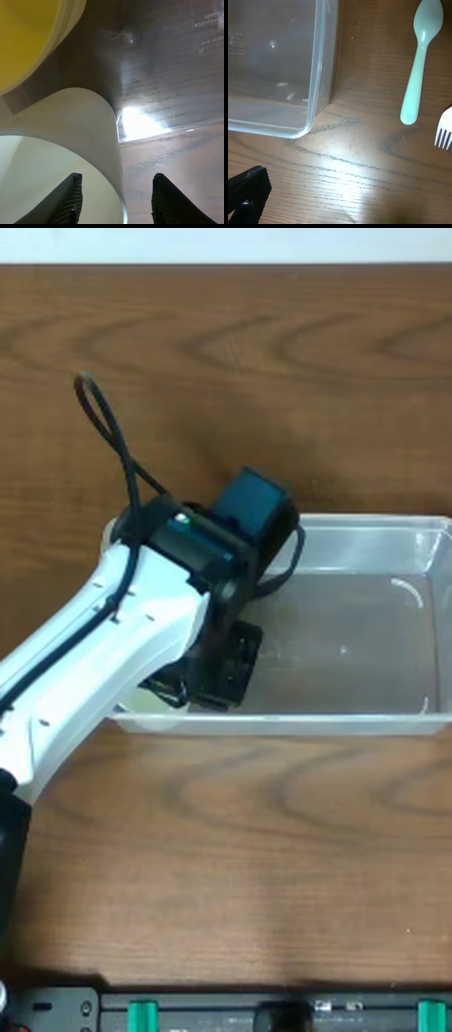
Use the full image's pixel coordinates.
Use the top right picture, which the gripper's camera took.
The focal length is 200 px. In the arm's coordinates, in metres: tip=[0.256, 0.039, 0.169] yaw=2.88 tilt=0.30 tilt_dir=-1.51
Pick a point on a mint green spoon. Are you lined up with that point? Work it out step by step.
Mint green spoon: at (420, 62)
Where the gripper would land: (376, 117)
Error right in the picture ≈ 0.055 m
Error up in the picture ≈ 0.072 m
Picture right, in the arm's axes = (cos(yaw), sin(yaw)) = (cos(2.88), sin(2.88)) = (-0.966, 0.259)
Picture up, in the arm's axes = (-sin(yaw), cos(yaw)) = (-0.259, -0.966)
Move = error right × picture right + error up × picture up = 0.055 × (-0.966, 0.259) + 0.072 × (-0.259, -0.966) = (-0.072, -0.055) m
Target = tip + move = (0.256, 0.039) + (-0.072, -0.055) = (0.184, -0.016) m
Length of the move = √((-0.072)² + (-0.055)²) = 0.091 m
Lined up (within 0.02 m)? 0.091 ≥ 0.02, so no
